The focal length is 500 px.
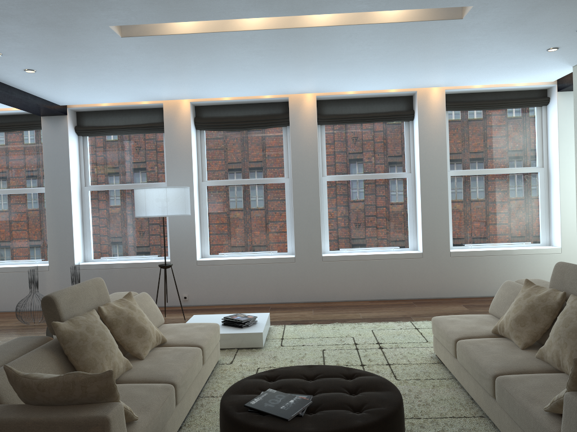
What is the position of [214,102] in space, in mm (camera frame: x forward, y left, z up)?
(7385, 1095, 1678)

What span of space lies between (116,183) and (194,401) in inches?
193

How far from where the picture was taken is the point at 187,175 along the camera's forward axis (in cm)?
732

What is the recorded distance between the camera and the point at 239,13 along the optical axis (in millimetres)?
4006

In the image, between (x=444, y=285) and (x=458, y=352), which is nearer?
(x=458, y=352)

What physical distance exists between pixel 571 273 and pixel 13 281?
23.9 ft

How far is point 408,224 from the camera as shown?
753 cm

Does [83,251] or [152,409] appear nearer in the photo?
[152,409]

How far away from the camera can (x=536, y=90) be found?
7.37m

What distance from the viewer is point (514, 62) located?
19.1 ft

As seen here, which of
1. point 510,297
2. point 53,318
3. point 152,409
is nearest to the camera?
point 152,409

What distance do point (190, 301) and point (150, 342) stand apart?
3725mm

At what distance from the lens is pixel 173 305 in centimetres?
738

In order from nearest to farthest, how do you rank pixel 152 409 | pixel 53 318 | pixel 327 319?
pixel 152 409 < pixel 53 318 < pixel 327 319

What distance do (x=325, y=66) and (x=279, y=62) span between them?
57 cm

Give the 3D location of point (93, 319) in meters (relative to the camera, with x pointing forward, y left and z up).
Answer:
(3.23, 1.26, -0.67)

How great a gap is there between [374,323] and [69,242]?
462 centimetres

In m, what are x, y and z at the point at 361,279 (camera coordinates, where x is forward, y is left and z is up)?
(7.26, -1.06, -0.92)

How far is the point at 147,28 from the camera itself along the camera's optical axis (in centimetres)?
444

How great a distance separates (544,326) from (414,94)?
15.3 ft

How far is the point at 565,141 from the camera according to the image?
23.3 feet

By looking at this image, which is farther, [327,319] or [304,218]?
[304,218]

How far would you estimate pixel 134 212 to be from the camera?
7.71 metres
